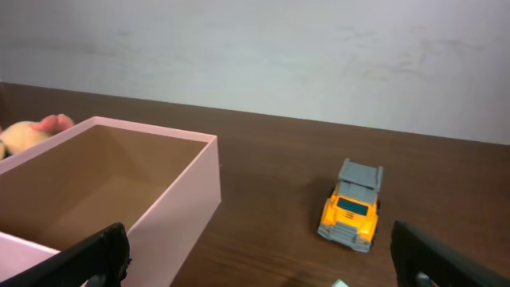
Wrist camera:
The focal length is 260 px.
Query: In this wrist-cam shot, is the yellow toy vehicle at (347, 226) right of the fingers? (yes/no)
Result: Yes.
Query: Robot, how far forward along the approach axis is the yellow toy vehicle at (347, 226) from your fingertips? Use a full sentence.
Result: The approach-axis offset between the TCP and the yellow toy vehicle at (347, 226) is 0.143 m.
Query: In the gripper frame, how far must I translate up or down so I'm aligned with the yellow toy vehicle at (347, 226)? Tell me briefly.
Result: The gripper should go 0.126 m down.
